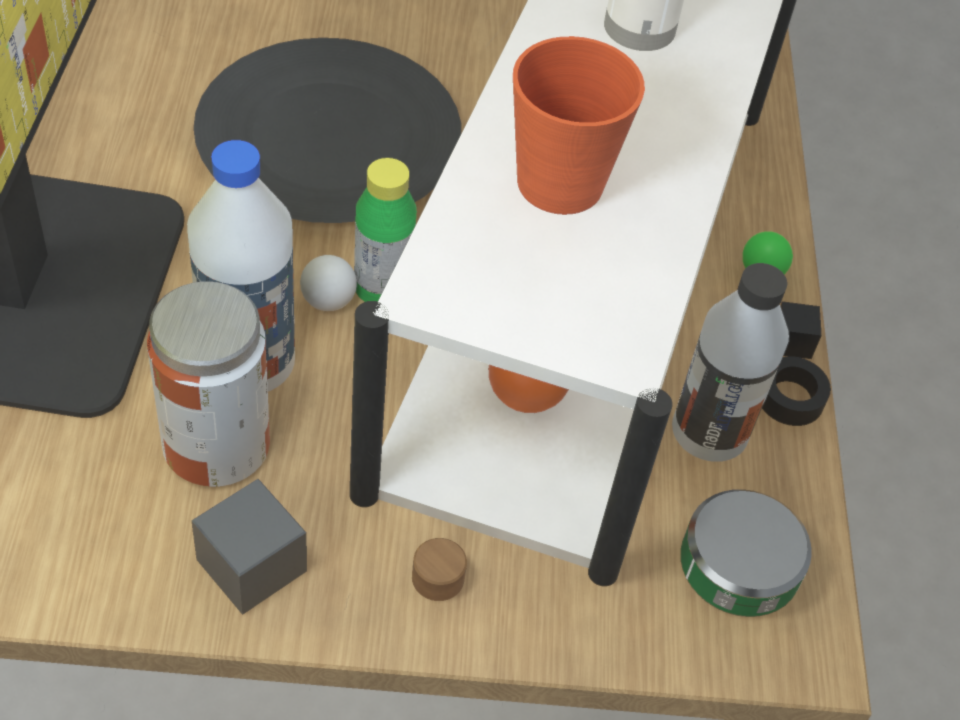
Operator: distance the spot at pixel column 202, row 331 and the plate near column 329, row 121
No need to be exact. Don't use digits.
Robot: thirty-eight centimetres
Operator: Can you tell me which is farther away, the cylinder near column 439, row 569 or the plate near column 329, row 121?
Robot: the plate
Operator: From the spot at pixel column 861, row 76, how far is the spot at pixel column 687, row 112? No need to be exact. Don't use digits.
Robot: one hundred fifty-five centimetres
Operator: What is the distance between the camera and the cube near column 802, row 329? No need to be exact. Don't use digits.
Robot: one hundred twelve centimetres
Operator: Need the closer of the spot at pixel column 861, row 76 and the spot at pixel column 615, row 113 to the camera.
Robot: the spot at pixel column 615, row 113
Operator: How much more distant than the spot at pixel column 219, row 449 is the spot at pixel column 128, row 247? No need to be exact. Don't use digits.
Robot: sixteen centimetres
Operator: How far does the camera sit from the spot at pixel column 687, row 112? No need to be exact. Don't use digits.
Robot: one hundred one centimetres
